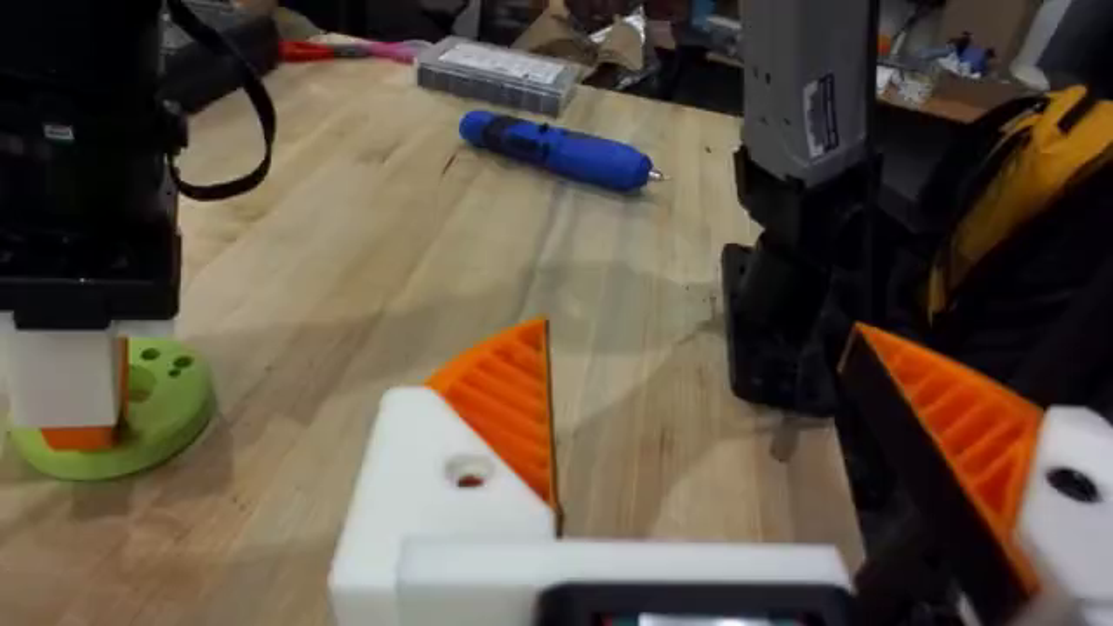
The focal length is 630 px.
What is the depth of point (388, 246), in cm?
50.9
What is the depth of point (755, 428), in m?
0.409
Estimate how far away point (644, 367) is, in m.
0.439
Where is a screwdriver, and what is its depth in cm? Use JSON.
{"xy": [560, 152], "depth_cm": 63.8}
